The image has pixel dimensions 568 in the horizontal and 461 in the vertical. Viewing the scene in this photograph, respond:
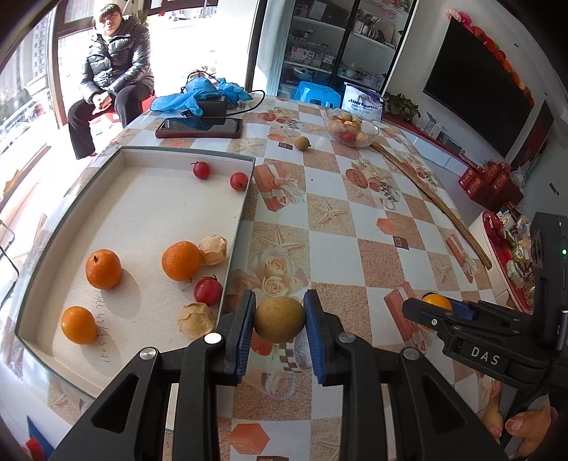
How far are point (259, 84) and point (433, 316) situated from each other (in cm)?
164.5

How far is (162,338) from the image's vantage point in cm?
14.9

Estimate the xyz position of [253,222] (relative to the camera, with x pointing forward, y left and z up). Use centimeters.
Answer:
(24.2, 2.8, 2.2)

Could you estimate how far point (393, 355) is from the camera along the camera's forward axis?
0.225 ft

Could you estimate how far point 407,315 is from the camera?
0.156m

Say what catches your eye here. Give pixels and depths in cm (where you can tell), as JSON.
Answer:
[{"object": "yellow-brown round fruit", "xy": [279, 319], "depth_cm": 9.9}, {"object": "shallow white tray", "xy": [149, 213], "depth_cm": 21.9}, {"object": "loose brown fruit", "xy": [302, 143], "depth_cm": 34.5}, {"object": "phone", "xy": [199, 127], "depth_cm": 34.3}, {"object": "person", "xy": [112, 67]}, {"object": "long wooden stick", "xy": [437, 199], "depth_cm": 35.9}]

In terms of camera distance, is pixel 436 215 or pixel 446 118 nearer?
pixel 436 215

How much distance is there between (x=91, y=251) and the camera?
173 mm

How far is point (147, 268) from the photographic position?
18.2 cm

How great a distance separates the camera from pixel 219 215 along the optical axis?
237 millimetres

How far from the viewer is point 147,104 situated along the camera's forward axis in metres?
1.078

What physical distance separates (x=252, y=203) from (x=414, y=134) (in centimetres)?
217.7

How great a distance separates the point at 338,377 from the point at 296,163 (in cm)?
31.6

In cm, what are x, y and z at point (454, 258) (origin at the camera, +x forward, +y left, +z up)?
(28.2, -29.8, -2.8)

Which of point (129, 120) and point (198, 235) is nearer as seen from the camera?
point (198, 235)

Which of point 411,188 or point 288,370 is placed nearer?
point 288,370

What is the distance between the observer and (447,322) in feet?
0.379
